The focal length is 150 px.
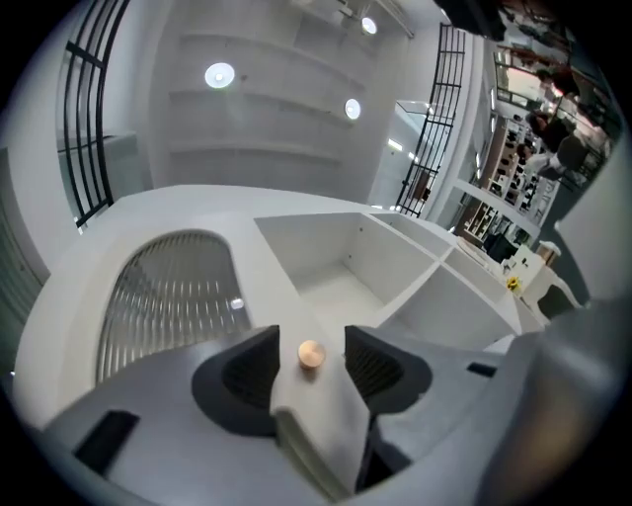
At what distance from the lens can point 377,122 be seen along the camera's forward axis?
3.804 m

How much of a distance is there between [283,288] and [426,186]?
5246 mm

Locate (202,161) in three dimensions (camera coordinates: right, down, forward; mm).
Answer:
(-2828, -2304, 2880)

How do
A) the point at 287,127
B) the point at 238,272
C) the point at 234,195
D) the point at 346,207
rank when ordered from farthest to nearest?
1. the point at 287,127
2. the point at 346,207
3. the point at 234,195
4. the point at 238,272

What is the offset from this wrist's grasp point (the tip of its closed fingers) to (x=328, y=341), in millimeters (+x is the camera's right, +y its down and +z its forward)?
(4, 29, 16)

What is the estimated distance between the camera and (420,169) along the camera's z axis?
3.577 metres

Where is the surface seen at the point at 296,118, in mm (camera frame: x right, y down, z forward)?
(-512, -3742, 3286)

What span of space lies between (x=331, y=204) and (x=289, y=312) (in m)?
1.453

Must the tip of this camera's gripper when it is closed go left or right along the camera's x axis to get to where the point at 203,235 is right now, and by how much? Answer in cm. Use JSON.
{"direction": "left", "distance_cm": 20.9}

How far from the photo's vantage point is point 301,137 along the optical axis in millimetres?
3704

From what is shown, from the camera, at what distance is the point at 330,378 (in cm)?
9.8

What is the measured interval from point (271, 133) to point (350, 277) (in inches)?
177.08

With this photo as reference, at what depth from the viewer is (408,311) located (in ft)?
1.431

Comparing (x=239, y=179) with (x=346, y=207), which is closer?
(x=346, y=207)

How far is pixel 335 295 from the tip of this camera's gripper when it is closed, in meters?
0.418

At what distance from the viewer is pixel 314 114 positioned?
3.347 meters

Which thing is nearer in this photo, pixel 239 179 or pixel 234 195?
pixel 234 195

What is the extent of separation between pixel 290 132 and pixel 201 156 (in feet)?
8.049

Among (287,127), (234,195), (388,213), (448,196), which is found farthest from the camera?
(287,127)

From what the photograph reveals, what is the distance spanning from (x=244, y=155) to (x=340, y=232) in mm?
4288

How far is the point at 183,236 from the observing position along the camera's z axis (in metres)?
0.220

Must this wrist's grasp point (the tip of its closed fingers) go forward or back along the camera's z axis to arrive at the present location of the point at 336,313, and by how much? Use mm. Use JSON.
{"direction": "forward", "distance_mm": 336}

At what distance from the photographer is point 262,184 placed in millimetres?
4082

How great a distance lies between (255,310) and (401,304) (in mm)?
195

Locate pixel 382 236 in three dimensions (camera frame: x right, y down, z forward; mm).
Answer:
(230, -55, 482)

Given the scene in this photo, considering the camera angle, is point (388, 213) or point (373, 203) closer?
point (388, 213)

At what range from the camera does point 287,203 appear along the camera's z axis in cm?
125.2
